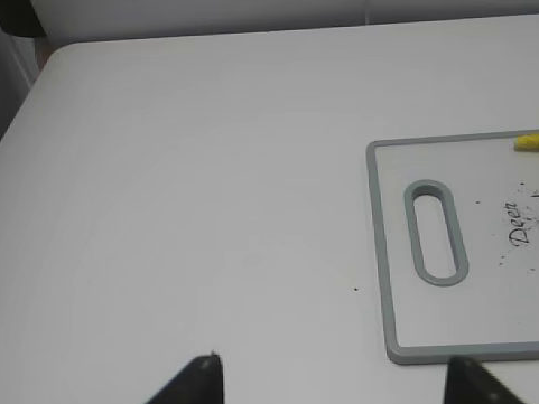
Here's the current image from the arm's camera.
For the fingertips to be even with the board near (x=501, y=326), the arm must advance 0.241 meters.
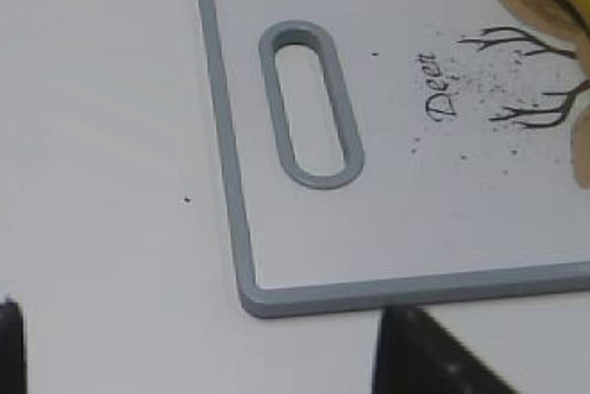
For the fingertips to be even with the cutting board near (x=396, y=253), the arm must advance 0.243 meters.
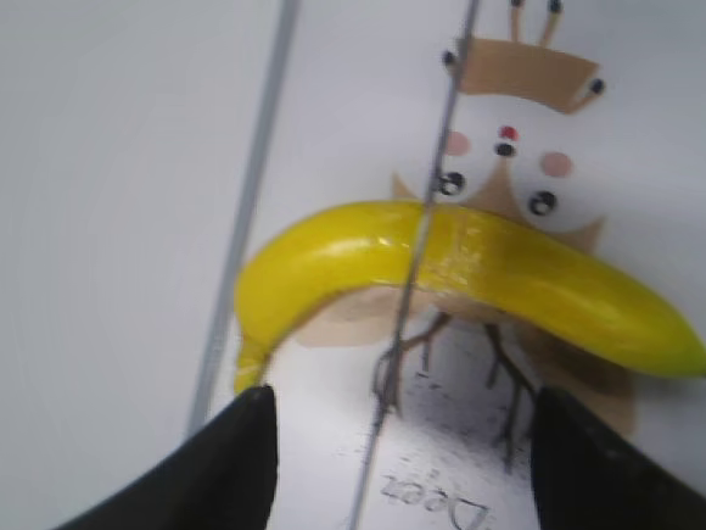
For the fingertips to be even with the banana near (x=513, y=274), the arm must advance 0.106 meters.
